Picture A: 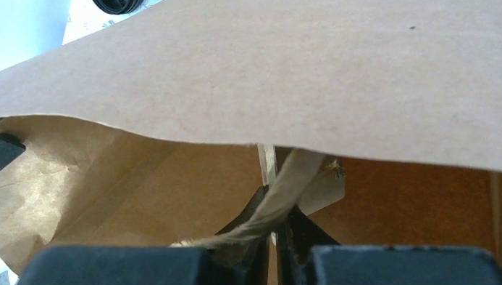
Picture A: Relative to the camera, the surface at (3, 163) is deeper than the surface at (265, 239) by 0.07 metres.
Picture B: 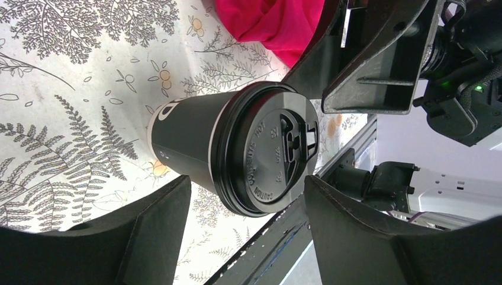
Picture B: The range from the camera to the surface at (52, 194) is 0.17 metres.
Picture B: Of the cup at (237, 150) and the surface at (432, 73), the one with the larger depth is the surface at (432, 73).
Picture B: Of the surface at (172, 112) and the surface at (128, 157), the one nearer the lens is the surface at (172, 112).
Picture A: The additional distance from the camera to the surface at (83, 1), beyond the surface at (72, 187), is 0.31 metres.
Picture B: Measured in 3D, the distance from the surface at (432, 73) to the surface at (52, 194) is 0.33 metres.
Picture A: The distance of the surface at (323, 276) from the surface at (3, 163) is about 0.18 metres.
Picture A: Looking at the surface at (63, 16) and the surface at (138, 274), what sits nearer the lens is the surface at (138, 274).
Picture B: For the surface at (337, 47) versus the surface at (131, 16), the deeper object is the surface at (337, 47).
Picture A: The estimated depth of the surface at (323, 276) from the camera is 0.03 metres.
